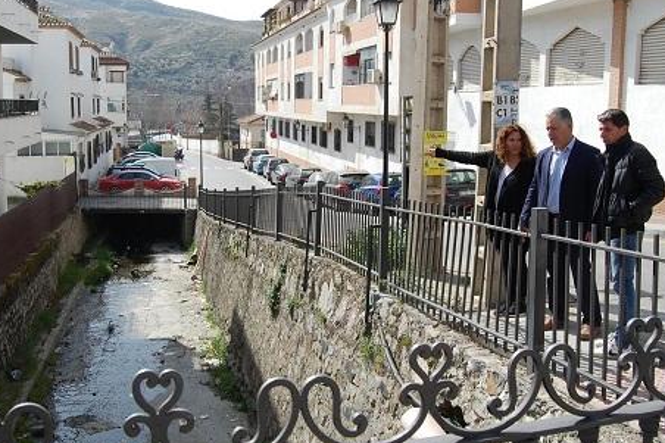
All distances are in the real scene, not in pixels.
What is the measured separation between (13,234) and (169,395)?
1701cm

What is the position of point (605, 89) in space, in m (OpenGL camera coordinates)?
(6.59, 3.20, -17.90)

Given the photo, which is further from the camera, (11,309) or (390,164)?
(390,164)

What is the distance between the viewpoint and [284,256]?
11849mm

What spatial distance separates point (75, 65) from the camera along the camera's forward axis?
133 ft

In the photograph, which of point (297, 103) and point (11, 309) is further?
point (297, 103)

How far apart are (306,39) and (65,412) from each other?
32981 millimetres

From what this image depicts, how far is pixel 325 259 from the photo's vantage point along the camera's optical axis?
9.86 m

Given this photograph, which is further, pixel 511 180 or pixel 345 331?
pixel 345 331

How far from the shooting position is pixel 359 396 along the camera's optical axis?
776 cm

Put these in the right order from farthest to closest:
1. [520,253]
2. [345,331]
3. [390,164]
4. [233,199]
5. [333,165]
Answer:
[333,165], [390,164], [233,199], [345,331], [520,253]

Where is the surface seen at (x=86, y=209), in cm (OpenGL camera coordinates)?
(-1034, 49, -3041)

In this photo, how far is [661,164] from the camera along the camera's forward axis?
16495mm

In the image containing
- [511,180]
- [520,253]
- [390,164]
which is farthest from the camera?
[390,164]

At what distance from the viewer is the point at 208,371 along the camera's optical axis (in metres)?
15.1

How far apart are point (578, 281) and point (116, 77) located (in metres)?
59.9

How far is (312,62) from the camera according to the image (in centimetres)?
4041

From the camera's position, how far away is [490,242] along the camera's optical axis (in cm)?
608

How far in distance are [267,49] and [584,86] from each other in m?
40.6

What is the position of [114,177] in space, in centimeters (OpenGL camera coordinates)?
(-1065, 215, -3534)

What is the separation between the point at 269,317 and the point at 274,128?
155 feet

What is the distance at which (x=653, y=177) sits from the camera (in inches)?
224

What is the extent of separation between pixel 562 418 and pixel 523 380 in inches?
123
